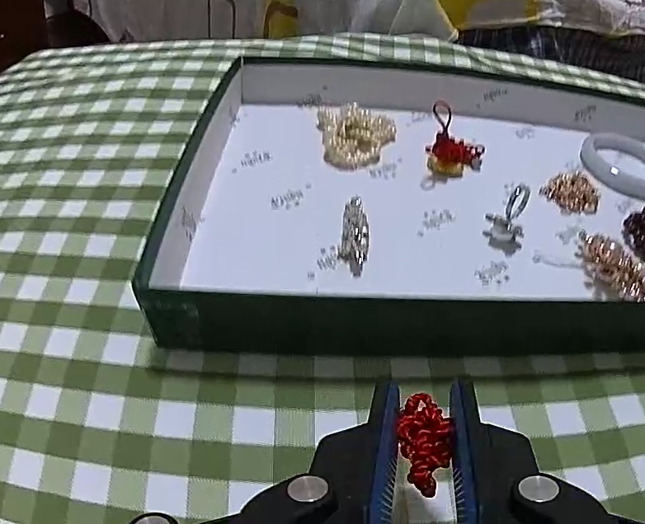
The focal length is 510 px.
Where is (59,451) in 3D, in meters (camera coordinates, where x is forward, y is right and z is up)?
(0.158, -0.098, -0.066)

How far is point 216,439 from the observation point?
165 millimetres

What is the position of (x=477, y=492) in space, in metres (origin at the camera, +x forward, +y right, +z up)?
(0.072, 0.023, -0.037)

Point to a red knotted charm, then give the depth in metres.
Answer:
[423, 444], 0.114 metres

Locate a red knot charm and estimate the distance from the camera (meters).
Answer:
(450, 147), 0.271 meters

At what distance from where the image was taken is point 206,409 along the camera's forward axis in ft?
0.570

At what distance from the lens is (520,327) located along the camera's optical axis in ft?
0.577

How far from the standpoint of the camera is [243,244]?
0.233m

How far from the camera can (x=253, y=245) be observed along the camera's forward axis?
233 mm

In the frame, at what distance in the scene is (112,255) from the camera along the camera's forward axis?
0.228 metres

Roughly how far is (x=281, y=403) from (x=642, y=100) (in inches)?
13.13

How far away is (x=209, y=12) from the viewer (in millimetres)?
787

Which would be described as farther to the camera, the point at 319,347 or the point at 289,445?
the point at 319,347

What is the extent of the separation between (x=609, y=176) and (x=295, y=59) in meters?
0.216

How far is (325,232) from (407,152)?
3.48 inches

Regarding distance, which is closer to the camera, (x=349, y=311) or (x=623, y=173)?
(x=349, y=311)

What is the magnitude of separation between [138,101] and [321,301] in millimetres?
250

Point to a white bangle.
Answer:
(628, 164)

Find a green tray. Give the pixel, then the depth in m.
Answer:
(459, 325), 0.174 m

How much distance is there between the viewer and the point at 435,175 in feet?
0.910

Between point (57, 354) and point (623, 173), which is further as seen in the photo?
point (623, 173)
